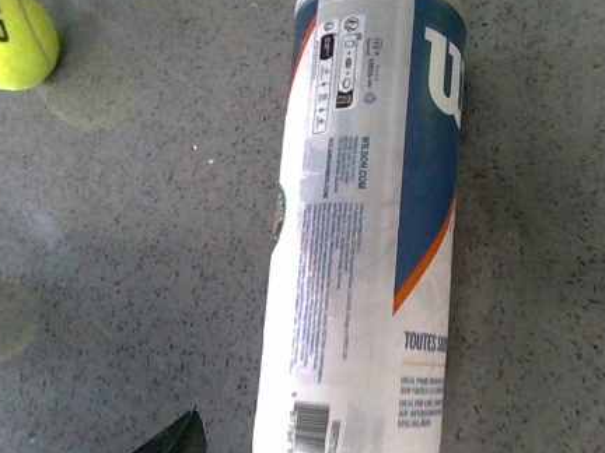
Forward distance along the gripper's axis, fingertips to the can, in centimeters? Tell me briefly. Approx. 10.6 centimetres.
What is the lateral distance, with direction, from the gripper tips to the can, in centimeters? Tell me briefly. 1.3 centimetres to the left, more or less.
